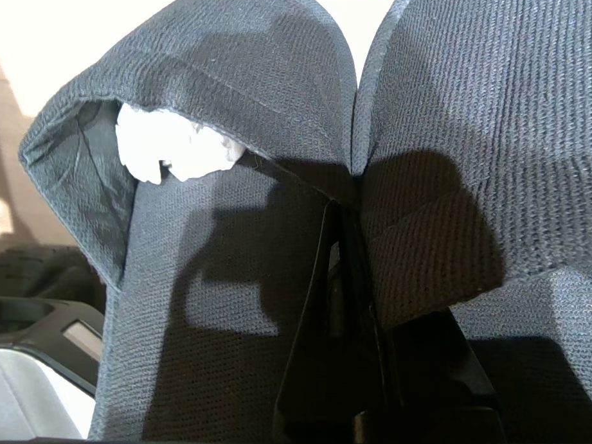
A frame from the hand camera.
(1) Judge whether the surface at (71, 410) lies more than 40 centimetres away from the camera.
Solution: no
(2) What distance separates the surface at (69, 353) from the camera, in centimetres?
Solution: 31.5 centimetres
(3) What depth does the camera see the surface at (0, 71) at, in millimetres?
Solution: 495 millimetres
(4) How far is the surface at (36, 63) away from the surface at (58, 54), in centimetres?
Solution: 2.7 centimetres
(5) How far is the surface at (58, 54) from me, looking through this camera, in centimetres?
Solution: 48.4 centimetres
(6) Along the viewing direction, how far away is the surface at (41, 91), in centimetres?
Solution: 49.7 centimetres
